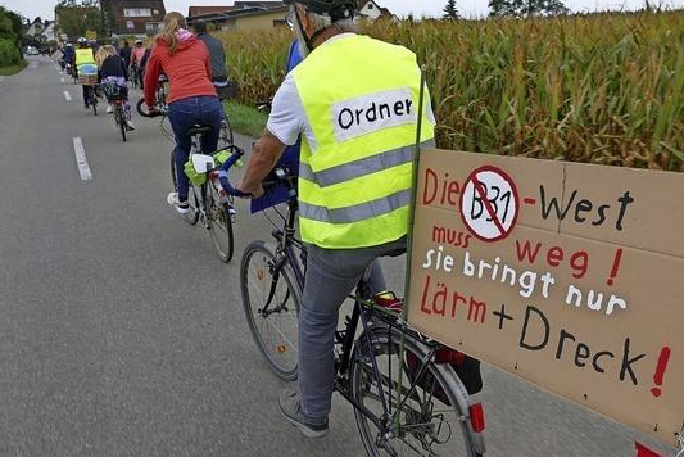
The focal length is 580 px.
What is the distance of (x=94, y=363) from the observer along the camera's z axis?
3642 millimetres

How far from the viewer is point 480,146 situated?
6.41 m

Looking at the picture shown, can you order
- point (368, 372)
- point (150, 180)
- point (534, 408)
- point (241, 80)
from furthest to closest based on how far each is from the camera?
point (241, 80)
point (150, 180)
point (534, 408)
point (368, 372)

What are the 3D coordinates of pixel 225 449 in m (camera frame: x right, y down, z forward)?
(-0.56, 1.07, 2.80)

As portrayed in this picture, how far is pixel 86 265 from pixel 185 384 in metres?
2.47

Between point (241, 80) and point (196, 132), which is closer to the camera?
point (196, 132)

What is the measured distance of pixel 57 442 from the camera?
292 cm

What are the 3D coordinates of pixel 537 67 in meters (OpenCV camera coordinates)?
(2.04, -1.68, 5.99)

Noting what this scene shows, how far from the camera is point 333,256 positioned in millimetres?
2219

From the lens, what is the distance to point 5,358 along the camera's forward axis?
3.76 m

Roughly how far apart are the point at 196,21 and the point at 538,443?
29.0 feet

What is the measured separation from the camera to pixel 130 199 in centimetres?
752

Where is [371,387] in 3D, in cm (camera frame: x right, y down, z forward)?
(13, 69, 252)

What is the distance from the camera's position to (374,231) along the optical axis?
83.0 inches

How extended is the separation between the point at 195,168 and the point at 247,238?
2.44 m

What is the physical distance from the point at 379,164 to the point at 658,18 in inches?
183

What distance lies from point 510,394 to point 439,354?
124cm

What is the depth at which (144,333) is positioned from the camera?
4018 millimetres

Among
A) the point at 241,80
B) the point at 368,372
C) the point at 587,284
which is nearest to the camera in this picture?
the point at 587,284

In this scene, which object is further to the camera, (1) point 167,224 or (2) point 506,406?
(1) point 167,224

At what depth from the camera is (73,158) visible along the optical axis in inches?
405

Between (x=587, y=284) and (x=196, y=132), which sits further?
(x=196, y=132)

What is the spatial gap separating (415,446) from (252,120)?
10.4 m
